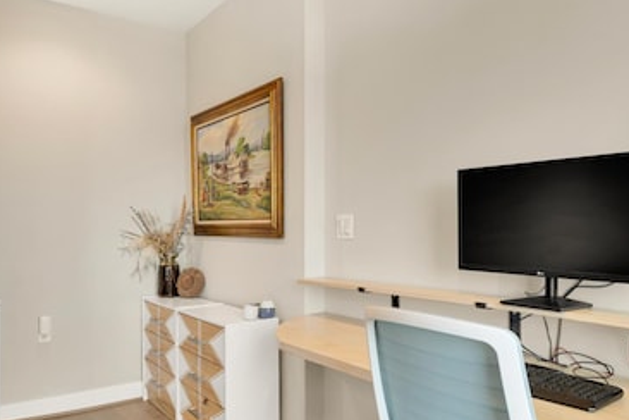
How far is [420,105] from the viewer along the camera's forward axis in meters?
2.25

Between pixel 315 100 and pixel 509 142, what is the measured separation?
113 cm

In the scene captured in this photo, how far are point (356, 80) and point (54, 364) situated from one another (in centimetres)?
266

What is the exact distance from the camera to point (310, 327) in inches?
89.4

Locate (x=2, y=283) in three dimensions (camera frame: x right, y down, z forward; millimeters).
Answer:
(-1997, 469, 3110)

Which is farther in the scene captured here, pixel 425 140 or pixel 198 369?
pixel 198 369

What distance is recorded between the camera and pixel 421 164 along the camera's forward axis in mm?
2229

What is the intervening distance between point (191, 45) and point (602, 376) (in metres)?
3.42

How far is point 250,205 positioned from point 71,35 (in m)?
1.75

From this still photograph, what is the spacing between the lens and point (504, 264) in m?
1.75

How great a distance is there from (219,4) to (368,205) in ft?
6.32

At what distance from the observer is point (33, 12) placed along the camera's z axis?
3312 mm

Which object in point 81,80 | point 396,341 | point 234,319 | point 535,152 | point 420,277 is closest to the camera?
point 396,341

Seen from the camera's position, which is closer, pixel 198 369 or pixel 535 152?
pixel 535 152

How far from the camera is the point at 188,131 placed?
12.9ft

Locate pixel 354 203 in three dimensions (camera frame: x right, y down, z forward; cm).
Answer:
(20, -2, 255)

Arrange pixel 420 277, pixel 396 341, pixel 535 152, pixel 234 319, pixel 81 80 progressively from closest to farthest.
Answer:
pixel 396 341, pixel 535 152, pixel 420 277, pixel 234 319, pixel 81 80

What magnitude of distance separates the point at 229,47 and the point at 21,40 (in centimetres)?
134

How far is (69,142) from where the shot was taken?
342 centimetres

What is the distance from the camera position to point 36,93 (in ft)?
10.8

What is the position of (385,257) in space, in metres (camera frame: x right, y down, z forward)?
(0.33, 0.22, 2.36)

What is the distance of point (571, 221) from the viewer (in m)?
1.58

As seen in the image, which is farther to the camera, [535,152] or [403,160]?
[403,160]
